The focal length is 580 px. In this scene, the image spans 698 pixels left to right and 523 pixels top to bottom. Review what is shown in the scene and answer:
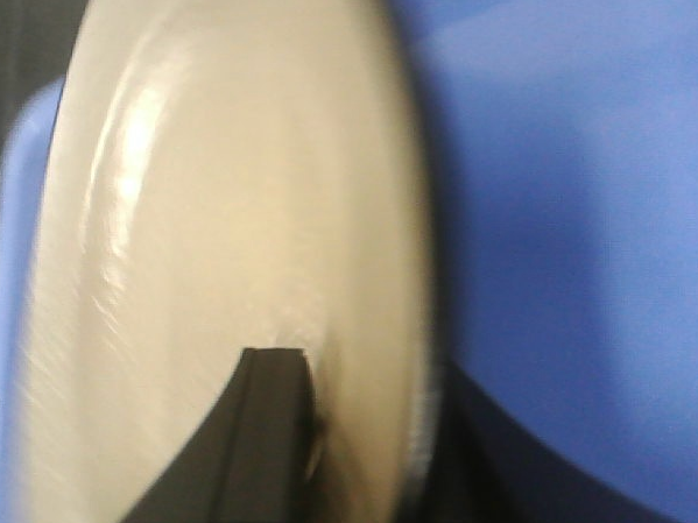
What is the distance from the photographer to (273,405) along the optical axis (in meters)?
0.084

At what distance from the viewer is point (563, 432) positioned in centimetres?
18.3

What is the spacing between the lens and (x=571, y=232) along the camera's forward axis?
18.8cm

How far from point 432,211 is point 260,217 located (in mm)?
80

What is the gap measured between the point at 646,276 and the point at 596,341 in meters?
0.025

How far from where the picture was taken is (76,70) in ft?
0.614

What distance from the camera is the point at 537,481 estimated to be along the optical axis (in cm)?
7.0

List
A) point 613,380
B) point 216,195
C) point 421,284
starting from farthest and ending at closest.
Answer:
point 613,380, point 216,195, point 421,284

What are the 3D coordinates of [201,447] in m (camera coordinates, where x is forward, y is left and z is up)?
(0.076, 0.019, -0.024)

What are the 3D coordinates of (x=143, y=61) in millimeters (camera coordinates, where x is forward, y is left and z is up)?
(162, 58, 57)

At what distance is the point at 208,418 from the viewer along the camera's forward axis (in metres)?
0.083

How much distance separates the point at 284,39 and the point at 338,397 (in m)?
0.074

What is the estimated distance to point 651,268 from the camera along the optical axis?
17.6cm

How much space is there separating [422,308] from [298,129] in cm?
5.0

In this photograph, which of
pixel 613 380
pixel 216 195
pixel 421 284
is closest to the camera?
pixel 421 284

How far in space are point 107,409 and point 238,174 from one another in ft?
0.307

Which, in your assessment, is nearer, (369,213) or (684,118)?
(369,213)

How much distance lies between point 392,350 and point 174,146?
0.101 m

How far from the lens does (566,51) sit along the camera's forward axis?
0.191 m

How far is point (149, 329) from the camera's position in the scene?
175mm

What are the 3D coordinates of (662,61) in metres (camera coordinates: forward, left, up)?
(0.178, -0.095, 0.061)

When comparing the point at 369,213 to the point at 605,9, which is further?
the point at 605,9
